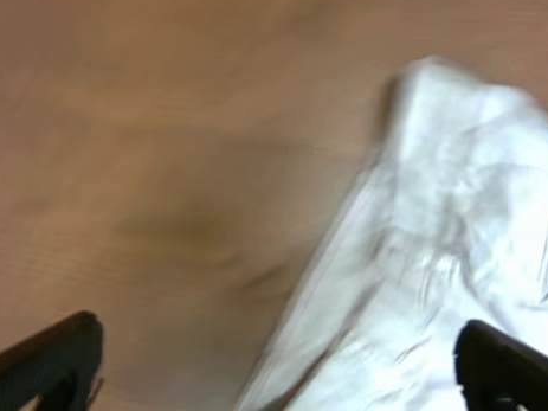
Distance from the jaw tips to the wrinkled cloth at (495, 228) along the approach axis (inches)?
6.8 inches
Which direction and how far sideways to align the fingertips with the wrinkled cloth (inches)?
Right: 6.2 inches
